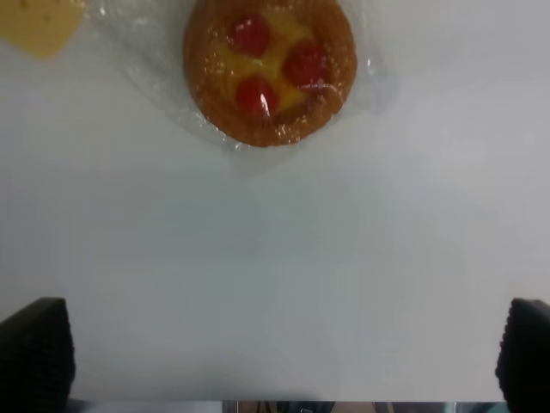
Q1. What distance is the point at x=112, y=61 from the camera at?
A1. 244 mm.

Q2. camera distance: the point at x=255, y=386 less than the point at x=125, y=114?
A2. Nope.

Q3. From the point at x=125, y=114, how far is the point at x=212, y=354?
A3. 149 mm.

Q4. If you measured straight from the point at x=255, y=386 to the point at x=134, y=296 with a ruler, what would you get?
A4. 94 mm.

